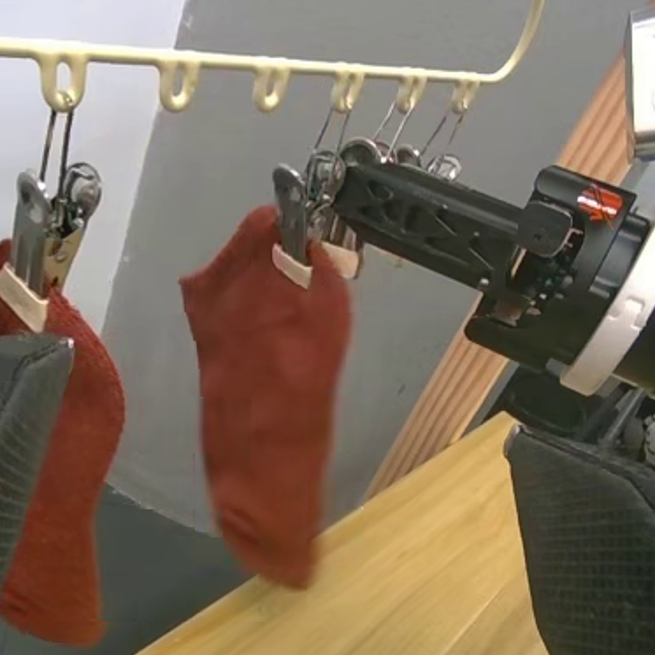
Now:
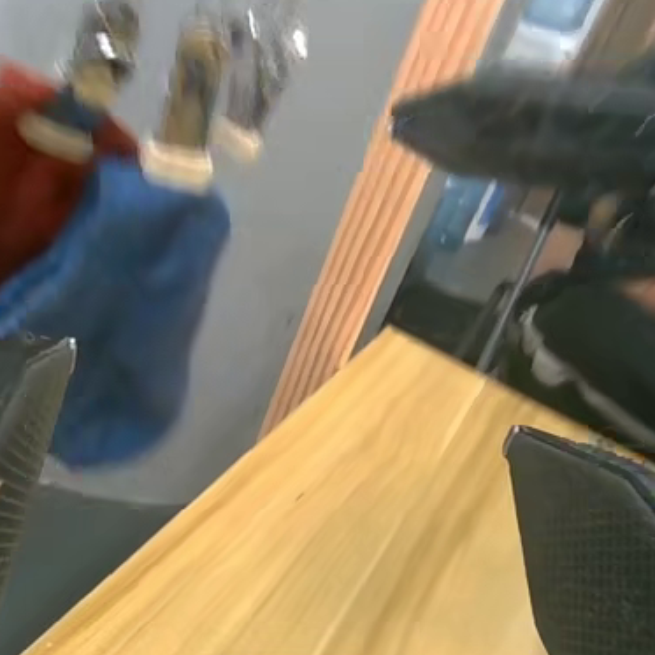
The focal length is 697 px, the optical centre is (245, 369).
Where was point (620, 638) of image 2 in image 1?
on the gripper
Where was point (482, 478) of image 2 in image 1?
hidden
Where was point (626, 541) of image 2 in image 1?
on the gripper
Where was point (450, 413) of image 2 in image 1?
hidden
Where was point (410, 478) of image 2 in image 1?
[508, 555]
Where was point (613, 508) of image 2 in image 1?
on the gripper
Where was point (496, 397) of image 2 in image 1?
hidden
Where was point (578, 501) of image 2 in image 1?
on the gripper
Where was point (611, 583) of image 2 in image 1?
on the gripper
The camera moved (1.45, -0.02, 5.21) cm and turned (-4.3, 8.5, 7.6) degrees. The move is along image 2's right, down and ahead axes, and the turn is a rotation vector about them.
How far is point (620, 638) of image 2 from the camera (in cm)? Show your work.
In image 1: it moves with the camera, so can't triangulate
Depth ≈ 7.6 cm
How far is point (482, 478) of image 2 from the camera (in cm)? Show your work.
In image 1: hidden, so can't triangulate
Depth ≈ 48.2 cm
